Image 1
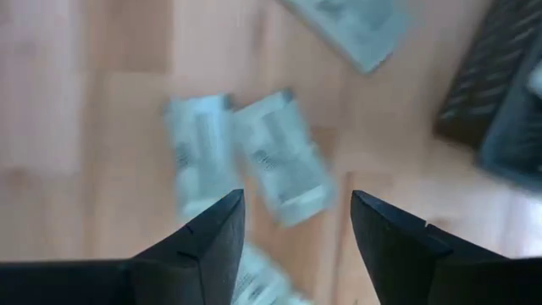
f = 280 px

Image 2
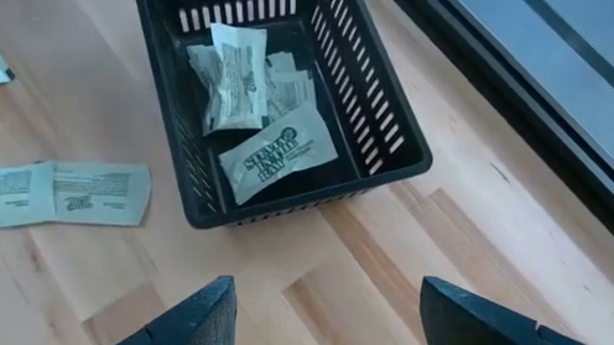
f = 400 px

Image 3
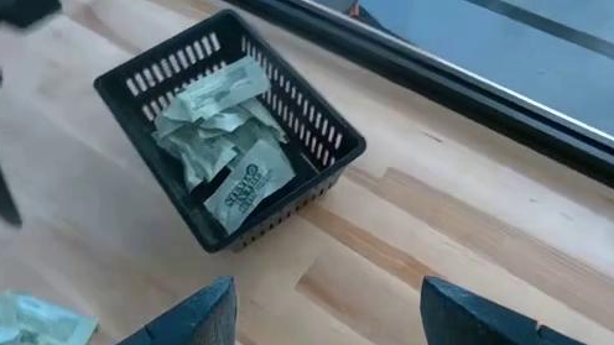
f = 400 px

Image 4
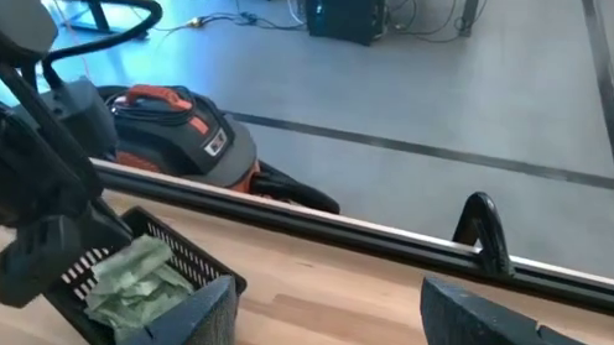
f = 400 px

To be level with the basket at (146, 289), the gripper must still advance 21.7 cm.
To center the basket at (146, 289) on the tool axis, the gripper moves 14.5 cm left and 12.7 cm down.
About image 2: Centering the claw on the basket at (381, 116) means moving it 3.3 cm right and 3.3 cm up.
